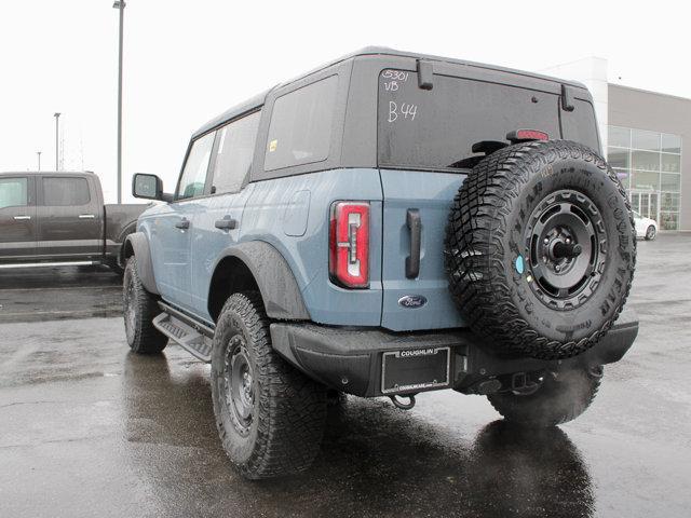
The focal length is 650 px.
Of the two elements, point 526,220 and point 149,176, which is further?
point 149,176

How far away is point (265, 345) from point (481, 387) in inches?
39.7

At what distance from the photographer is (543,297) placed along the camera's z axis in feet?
8.87

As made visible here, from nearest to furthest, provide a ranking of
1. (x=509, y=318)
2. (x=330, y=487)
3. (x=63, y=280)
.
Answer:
(x=509, y=318) → (x=330, y=487) → (x=63, y=280)

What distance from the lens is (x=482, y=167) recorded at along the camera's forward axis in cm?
275

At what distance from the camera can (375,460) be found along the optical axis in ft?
11.4

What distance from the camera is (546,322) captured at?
266cm

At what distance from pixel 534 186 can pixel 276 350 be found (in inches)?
51.9

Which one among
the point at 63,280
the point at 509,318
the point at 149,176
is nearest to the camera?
the point at 509,318

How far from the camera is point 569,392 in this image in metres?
3.77

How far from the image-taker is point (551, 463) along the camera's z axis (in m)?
3.45

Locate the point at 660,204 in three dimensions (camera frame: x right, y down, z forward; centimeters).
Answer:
(1768, -306, 3638)

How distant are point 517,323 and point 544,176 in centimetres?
61

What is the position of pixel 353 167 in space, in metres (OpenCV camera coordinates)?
(0.03, -0.39, 2.78)

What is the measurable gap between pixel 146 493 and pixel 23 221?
925 cm

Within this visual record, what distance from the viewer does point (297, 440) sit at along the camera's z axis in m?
2.95

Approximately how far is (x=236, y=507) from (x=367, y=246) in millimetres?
1323

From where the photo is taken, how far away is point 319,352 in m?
2.68

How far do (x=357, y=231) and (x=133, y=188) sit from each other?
3.19 metres

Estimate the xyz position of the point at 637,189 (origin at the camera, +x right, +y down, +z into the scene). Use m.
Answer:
(15.89, -3.79, 35.22)

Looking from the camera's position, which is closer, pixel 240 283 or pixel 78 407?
pixel 240 283

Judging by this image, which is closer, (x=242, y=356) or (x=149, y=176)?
(x=242, y=356)

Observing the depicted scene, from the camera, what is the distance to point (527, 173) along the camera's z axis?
2.62m
